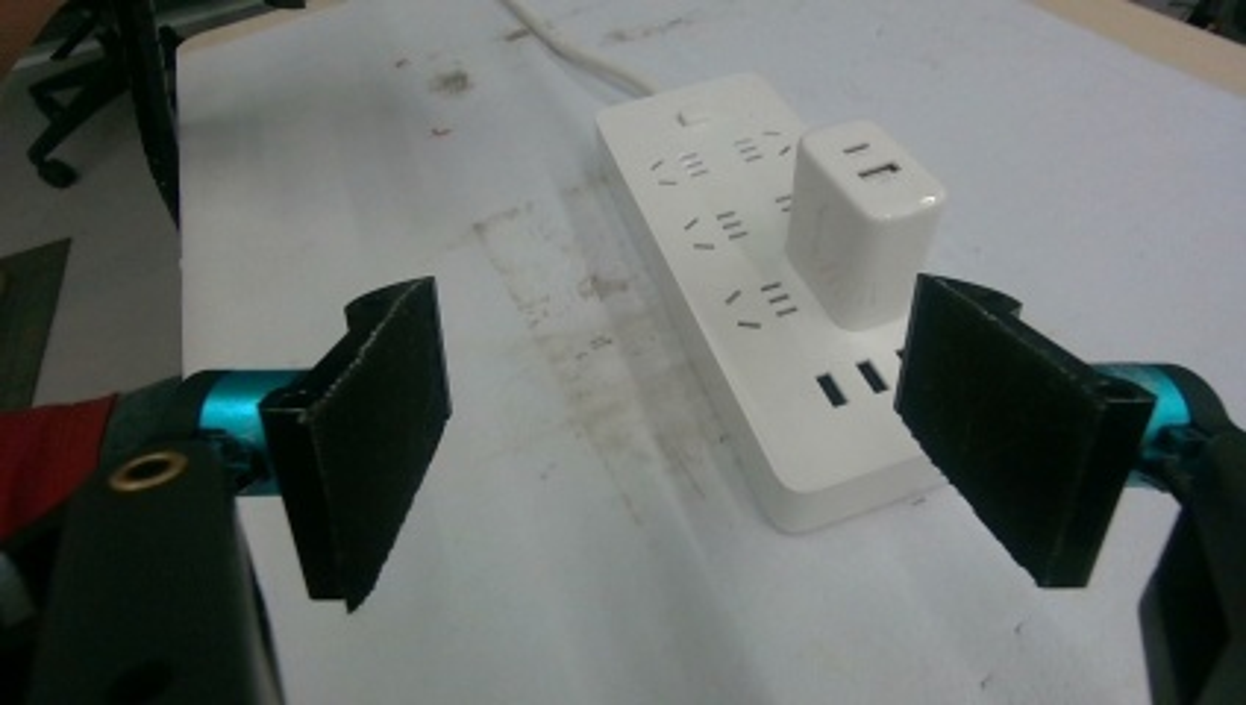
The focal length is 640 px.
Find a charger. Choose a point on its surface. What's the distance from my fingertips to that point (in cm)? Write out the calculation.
Where the fingertips would meet: at (672, 389), depth ≈ 11.2 cm
Charger: at (859, 221), depth ≈ 18.2 cm
Ahead = object depth − fingertip depth = 18.2 − 11.2 = 7.0 cm
Right of the fingertips ≈ 5.9 cm
Down from the fingertips ≈ -4.4 cm
Straight-line distance = √(ahead² + right² + down²) = √(7.0² + 5.9² + (-4.4)²) = 10.2 cm
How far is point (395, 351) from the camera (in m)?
0.092
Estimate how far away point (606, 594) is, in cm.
19.4
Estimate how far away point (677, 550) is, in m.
0.199
